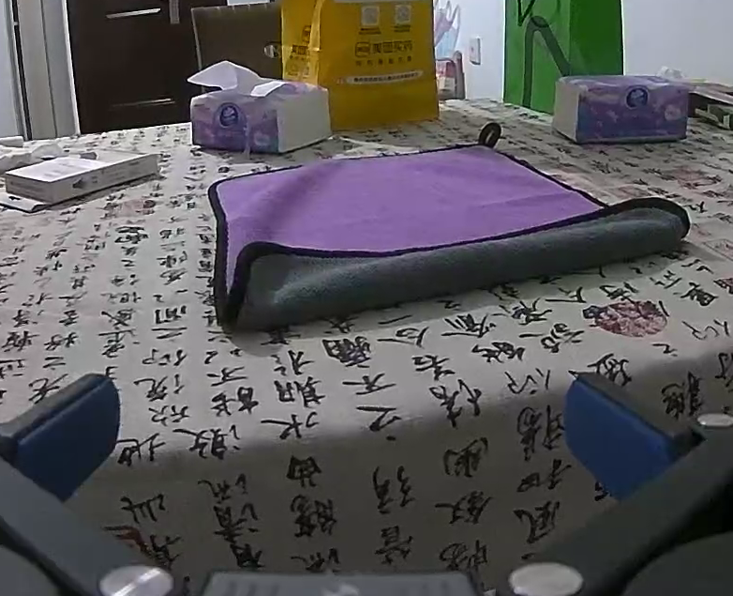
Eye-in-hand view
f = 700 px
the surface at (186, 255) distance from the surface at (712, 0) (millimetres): 1079
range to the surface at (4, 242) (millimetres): 497
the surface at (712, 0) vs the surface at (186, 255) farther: surface at (712, 0)
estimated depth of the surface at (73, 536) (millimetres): 68
